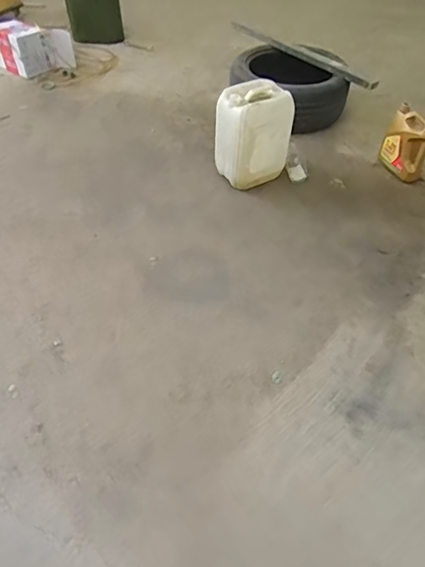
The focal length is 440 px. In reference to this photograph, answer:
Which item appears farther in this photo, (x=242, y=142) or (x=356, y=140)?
(x=356, y=140)

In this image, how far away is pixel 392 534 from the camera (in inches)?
42.87

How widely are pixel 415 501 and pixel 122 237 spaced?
1.211 m

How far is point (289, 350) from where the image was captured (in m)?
1.383

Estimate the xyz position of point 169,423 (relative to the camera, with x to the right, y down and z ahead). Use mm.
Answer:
(-119, 387, 1221)

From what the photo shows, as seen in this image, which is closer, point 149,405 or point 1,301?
point 149,405

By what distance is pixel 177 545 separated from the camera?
1.042 m

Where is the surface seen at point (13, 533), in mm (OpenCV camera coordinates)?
(-459, 577, 1017)

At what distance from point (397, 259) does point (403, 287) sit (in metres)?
0.131

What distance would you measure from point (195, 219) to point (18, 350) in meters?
0.772

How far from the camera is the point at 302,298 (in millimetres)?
1503

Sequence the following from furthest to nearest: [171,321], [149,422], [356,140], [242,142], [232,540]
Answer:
1. [356,140]
2. [242,142]
3. [171,321]
4. [149,422]
5. [232,540]

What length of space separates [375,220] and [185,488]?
46.25 inches

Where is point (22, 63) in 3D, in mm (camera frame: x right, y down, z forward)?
(-970, -1121, 2262)

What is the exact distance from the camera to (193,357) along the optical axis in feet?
4.390

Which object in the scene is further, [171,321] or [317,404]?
[171,321]

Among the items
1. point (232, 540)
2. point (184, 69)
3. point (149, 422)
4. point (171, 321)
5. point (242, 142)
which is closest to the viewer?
point (232, 540)

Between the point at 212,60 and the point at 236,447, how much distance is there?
2.133 metres

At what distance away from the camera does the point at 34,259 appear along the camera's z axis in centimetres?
151.1

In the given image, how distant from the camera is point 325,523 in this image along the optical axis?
1103 millimetres

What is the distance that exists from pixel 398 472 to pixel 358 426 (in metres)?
0.147

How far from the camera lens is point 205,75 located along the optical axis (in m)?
2.393

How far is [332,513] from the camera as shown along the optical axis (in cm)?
111.5
